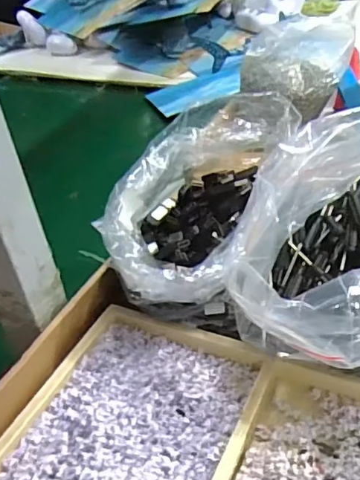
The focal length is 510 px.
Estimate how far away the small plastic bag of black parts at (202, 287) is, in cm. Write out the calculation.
Opposite edges: (248, 92), (178, 323)
Actual size ≈ 22.1 cm
Apparent size = √((248 − 178)² + (323 − 92)²) = 241 px
Distance = focal length × actual size / apparent size = 510 × 22.1 / 241 = 46.8 cm
